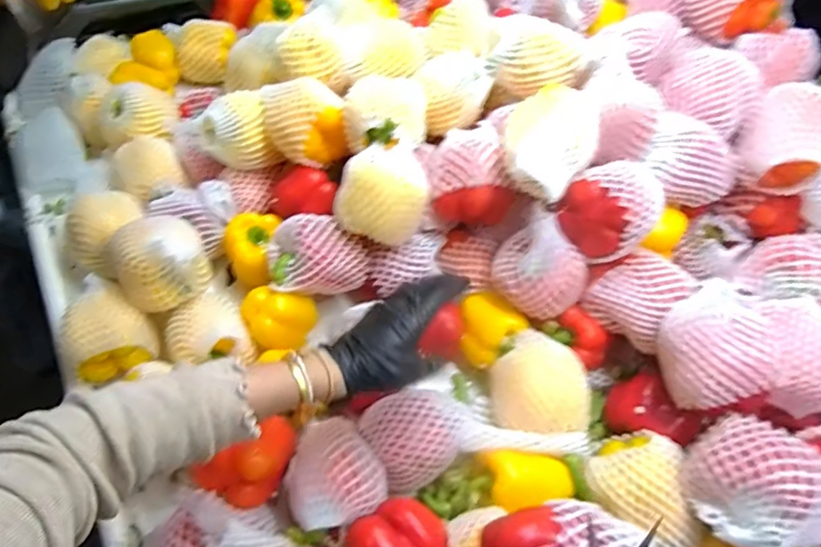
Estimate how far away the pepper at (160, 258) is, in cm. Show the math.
Opposite edges: (139, 218), (177, 307)
Actual size ≈ 11.0 cm
Size in the image = √((177 - 139)² + (307 - 218)²) = 97 px
Focal length ≈ 540 px
Depth = focal length · actual size / size in the image = 540 · 11.0 / 97 = 61.2 cm
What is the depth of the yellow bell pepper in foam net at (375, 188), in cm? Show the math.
Opposite edges: (382, 145), (382, 245)
Actual size ≈ 11.3 cm
Size in the image = 245 - 145 = 100 px
Depth = focal length · actual size / size in the image = 540 · 11.3 / 100 = 61.0 cm
